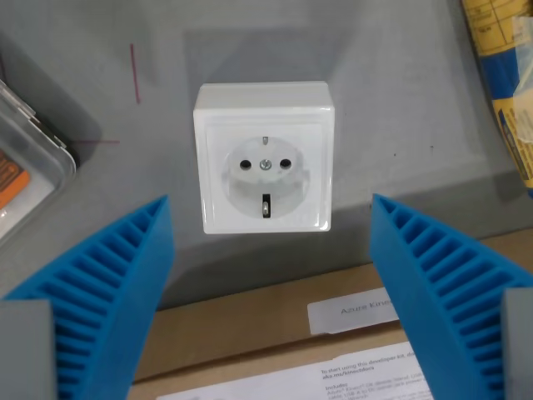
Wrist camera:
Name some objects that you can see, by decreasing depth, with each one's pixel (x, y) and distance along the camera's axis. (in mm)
1. brown cardboard box: [264, 330], 268 mm
2. clear plastic case: [36, 164], 250 mm
3. white power socket: [265, 151], 232 mm
4. yellow and blue package: [501, 36], 222 mm

